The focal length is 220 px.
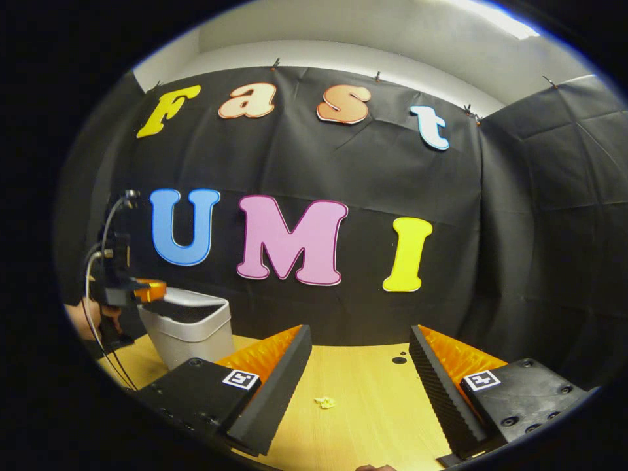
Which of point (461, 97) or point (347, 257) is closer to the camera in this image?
point (347, 257)

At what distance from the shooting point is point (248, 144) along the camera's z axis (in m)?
0.655

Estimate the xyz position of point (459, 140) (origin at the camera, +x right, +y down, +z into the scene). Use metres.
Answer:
(0.646, -0.516, 0.703)

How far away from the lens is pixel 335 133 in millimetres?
668

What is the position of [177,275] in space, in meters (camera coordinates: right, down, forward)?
(-0.526, 0.159, 0.656)

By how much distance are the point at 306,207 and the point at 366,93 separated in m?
0.638

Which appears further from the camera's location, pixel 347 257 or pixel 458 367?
pixel 347 257

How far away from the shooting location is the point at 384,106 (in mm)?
684

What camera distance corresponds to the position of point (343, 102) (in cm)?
67.7

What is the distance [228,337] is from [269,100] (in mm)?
921

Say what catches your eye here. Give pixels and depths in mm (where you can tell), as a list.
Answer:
- small yellowish crumpled paper (325,402)
- lid (194,301)
- wooden table (364,392): 440 mm
- pale desktop bin (189,333): 308 mm

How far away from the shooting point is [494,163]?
25.61 inches

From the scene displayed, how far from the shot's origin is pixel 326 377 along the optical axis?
0.531 m

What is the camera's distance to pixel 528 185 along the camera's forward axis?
1.600 feet

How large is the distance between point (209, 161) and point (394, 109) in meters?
0.765

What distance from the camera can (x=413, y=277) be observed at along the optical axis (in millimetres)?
671

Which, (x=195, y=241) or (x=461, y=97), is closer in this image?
(x=195, y=241)

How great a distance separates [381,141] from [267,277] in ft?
2.203
